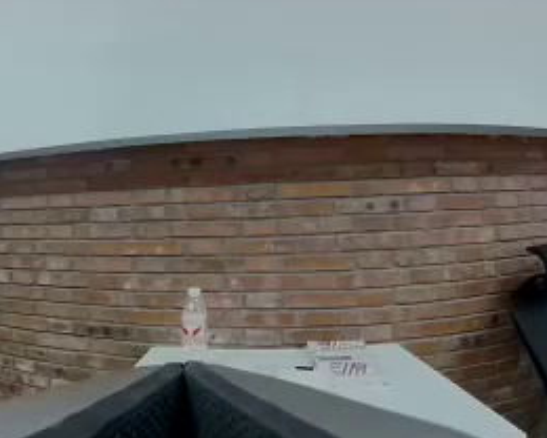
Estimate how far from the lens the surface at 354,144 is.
1.096 m

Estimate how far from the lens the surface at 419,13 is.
1.006 m

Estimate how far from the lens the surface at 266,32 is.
0.942 m

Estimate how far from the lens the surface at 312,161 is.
1.081 m

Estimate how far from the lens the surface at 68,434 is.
0.054 m

